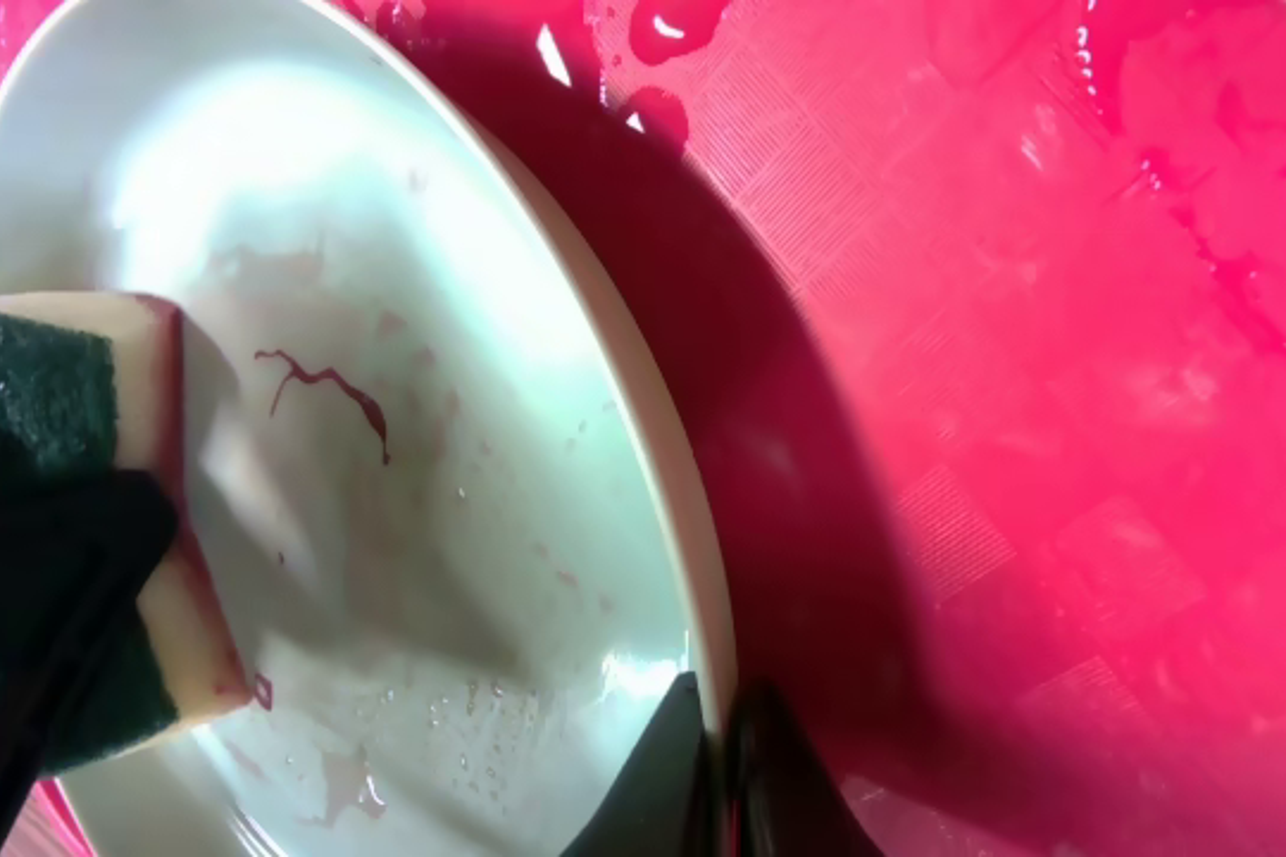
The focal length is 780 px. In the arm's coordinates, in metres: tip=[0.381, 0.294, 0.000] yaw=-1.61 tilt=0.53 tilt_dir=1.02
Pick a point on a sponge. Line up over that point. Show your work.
Sponge: pixel (72, 348)
Spot straight below the gripper: (739, 691)
Offset right in the picture ≈ -0.116 m
Offset up in the picture ≈ 0.040 m
Picture right, in the arm's axes = (cos(yaw), sin(yaw)) = (cos(-1.61), sin(-1.61)) = (-0.039, -0.999)
Picture up, in the arm's axes = (-sin(yaw), cos(yaw)) = (0.999, -0.039)
Move = offset right × picture right + offset up × picture up = -0.116 × (-0.039, -0.999) + 0.040 × (0.999, -0.039) = (0.044, 0.114) m
New position = tip + move = (0.381, 0.294) + (0.044, 0.114) = (0.425, 0.408) m
Distance to move = √(0.044² + 0.114²) = 0.122 m
Lined up to begin with (within 0.02 m)? 0.122 ≥ 0.02, so no
